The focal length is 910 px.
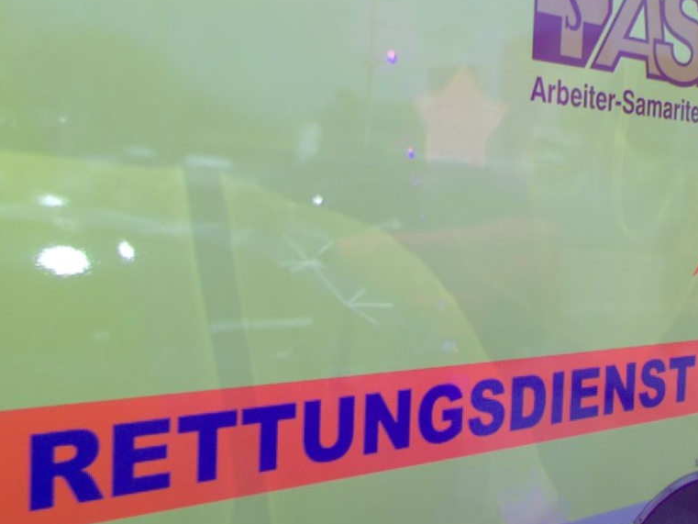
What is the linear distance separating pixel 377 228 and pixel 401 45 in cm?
40

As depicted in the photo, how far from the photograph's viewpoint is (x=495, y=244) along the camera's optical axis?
205cm

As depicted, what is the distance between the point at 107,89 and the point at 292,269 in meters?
0.53

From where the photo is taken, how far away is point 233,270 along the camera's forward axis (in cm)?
171

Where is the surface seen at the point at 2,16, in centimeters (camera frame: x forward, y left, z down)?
(133, 48, -33)

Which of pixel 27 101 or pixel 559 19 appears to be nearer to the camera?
pixel 27 101

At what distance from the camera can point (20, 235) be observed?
1.35 meters

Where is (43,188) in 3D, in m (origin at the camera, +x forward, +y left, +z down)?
(1.40, 0.45, -0.11)

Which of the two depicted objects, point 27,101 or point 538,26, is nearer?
point 27,101

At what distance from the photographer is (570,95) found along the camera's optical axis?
2052 mm

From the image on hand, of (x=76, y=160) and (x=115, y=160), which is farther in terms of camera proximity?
(x=115, y=160)

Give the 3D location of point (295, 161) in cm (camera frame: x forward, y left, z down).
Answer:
(151, 8, -16)

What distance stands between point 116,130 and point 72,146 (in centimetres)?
23

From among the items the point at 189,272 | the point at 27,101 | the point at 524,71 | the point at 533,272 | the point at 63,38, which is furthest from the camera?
the point at 533,272

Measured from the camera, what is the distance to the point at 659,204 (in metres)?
2.36

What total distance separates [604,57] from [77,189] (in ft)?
4.48

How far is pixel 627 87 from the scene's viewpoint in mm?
2216

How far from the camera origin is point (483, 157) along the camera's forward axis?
2.04 m

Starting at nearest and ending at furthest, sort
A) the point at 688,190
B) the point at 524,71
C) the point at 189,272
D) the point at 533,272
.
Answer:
the point at 189,272 → the point at 524,71 → the point at 533,272 → the point at 688,190

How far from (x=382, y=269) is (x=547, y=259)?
48 centimetres

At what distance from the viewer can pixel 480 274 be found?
205 cm

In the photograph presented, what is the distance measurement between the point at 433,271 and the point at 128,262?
2.20ft

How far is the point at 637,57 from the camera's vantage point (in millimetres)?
2153
